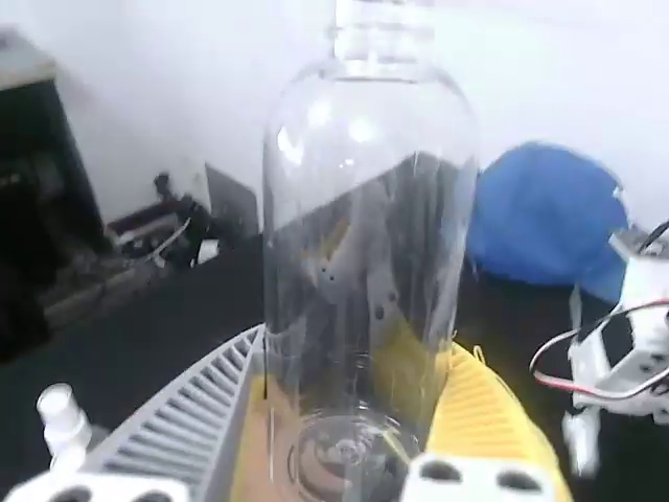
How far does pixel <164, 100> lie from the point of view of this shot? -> 1.38 meters
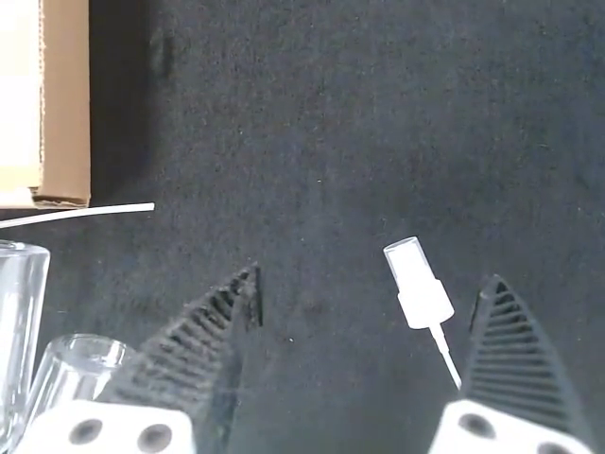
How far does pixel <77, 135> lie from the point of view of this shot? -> 0.20 meters
